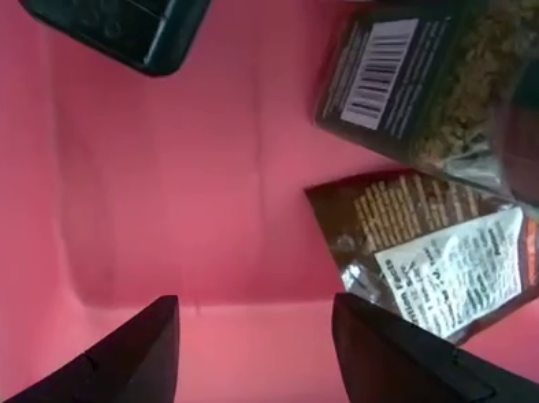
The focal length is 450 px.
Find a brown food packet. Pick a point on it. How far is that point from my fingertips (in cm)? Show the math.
Where the fingertips would meet: pixel (267, 319), depth ≈ 10.9 cm
Brown food packet: pixel (442, 253), depth ≈ 18.0 cm
Forward = object depth - fingertip depth = 18.0 - 10.9 = 7.1 cm
Right of the fingertips ≈ 7.8 cm
Down from the fingertips ≈ -1.4 cm
Total distance = √(forward² + right² + down²) = √(7.1² + 7.8² + (-1.4)²) = 10.6 cm
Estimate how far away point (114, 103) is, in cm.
16.0
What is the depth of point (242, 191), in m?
0.182
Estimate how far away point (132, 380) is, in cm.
6.7
